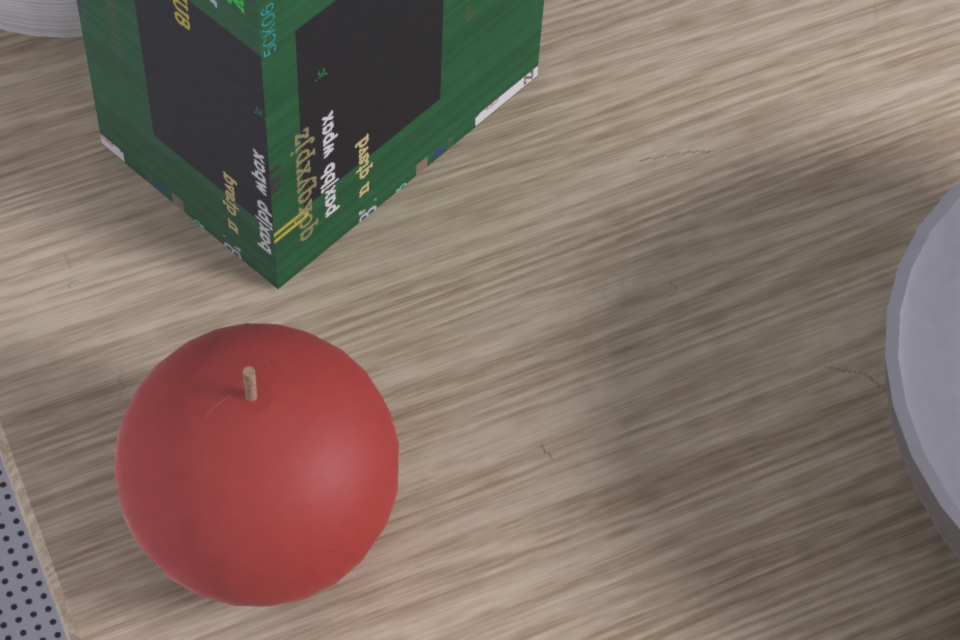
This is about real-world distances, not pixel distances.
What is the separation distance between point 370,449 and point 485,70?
135mm

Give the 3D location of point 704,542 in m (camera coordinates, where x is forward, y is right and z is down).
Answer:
(0.507, 0.054, 0.053)

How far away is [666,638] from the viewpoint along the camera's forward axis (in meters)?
0.493

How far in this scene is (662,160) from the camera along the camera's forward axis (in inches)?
22.46

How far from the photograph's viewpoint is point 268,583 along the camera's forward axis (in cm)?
46.0

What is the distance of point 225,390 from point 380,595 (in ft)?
0.231

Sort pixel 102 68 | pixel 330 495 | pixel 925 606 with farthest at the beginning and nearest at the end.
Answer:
pixel 102 68, pixel 925 606, pixel 330 495

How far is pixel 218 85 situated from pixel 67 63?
0.347 ft

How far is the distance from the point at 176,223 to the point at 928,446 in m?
0.200

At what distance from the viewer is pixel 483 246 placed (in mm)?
553

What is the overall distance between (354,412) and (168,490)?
0.142ft

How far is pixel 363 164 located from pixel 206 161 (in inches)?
1.57

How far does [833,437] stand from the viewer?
0.525 m

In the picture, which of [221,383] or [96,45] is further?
[96,45]

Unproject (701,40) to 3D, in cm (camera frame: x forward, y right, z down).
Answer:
(59.4, 6.2, -7.8)

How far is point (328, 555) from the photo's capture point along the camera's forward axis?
462 mm

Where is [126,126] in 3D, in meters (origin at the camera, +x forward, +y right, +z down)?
(0.545, -0.091, -0.050)

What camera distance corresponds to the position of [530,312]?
54.2 centimetres

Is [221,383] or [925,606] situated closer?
[221,383]

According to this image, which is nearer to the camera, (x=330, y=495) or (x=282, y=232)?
(x=330, y=495)

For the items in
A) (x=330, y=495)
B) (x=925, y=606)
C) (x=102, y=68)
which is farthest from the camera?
(x=102, y=68)

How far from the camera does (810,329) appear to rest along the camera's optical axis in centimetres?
54.2

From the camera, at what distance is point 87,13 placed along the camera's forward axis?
518mm
